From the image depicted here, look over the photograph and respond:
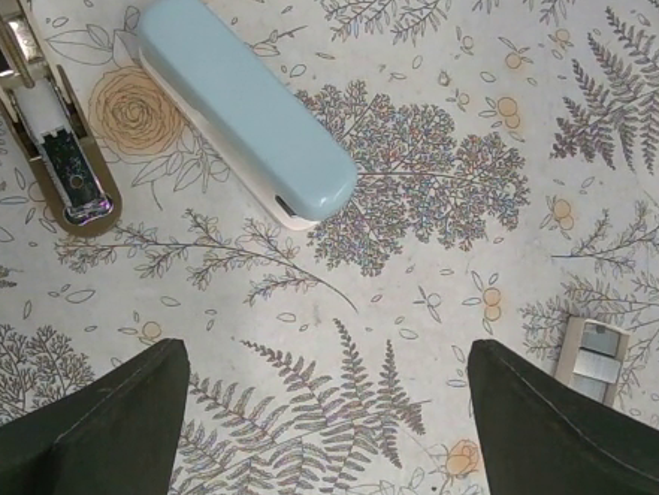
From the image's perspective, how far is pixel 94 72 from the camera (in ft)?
0.889

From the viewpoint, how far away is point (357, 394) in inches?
11.74

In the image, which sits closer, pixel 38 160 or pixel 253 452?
pixel 38 160

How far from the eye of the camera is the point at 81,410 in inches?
3.84

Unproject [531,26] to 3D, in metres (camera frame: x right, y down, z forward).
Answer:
(0.104, -0.114, 0.331)

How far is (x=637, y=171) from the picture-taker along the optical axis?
34.7 cm

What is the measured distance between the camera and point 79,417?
0.306 feet

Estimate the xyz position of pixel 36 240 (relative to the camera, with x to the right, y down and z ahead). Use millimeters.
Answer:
(-119, -3, 262)

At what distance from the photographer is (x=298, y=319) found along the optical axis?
0.291 m

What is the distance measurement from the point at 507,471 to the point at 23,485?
8.3 centimetres

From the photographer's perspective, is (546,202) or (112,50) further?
(546,202)

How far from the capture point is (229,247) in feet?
0.931

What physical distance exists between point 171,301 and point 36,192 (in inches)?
2.75

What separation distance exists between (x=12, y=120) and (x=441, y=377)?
0.711ft

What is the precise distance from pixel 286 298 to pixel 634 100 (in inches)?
8.65

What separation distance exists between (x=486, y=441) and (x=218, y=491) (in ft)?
0.587

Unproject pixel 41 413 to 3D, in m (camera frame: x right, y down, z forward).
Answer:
(-0.044, 0.025, 0.097)

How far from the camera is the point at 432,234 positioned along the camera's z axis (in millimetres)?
311

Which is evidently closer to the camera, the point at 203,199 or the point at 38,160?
the point at 38,160

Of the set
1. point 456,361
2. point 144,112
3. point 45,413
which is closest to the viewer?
point 45,413

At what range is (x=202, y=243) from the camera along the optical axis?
0.281 m

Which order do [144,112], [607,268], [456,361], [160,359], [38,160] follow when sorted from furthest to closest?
[607,268]
[456,361]
[144,112]
[38,160]
[160,359]

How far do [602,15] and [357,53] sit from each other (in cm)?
14.3
